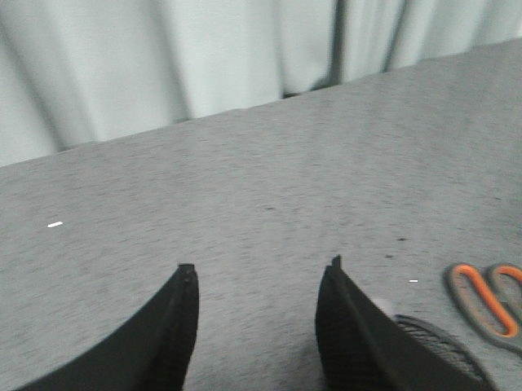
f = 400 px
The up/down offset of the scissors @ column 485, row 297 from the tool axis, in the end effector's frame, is 13.9 cm down.
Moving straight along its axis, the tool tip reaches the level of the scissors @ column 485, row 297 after 18.2 cm.
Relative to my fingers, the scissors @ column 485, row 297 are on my right.
